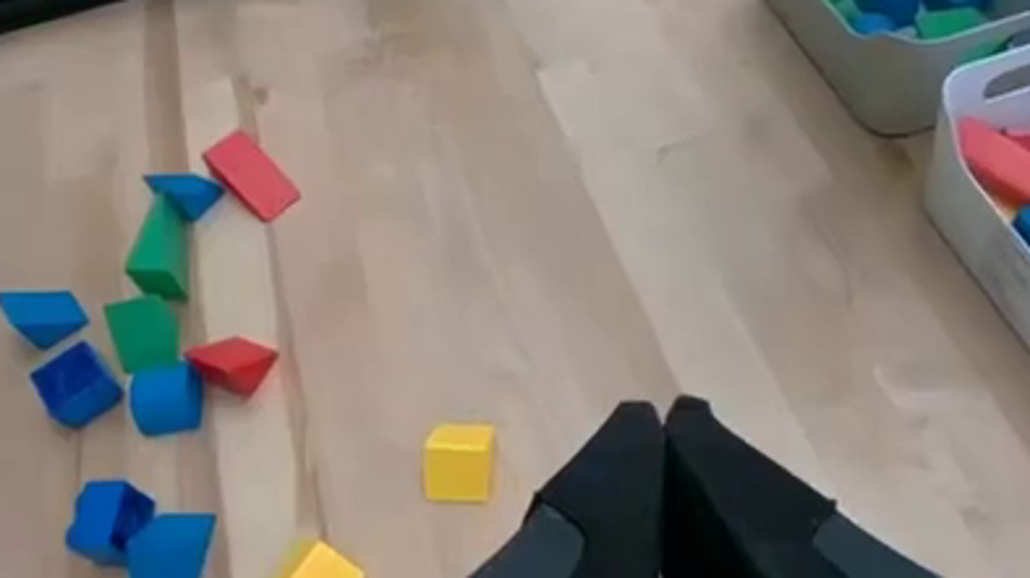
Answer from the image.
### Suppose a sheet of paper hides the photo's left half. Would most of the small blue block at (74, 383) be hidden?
yes

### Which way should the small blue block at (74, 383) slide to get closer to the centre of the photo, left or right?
right

